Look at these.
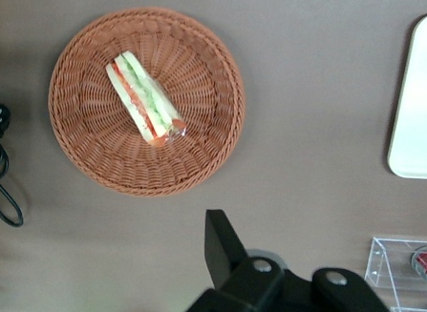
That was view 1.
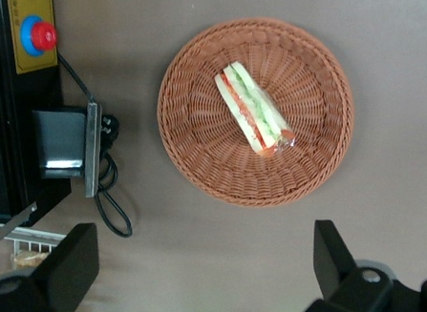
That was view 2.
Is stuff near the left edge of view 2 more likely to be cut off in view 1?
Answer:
yes
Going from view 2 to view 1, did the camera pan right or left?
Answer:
right
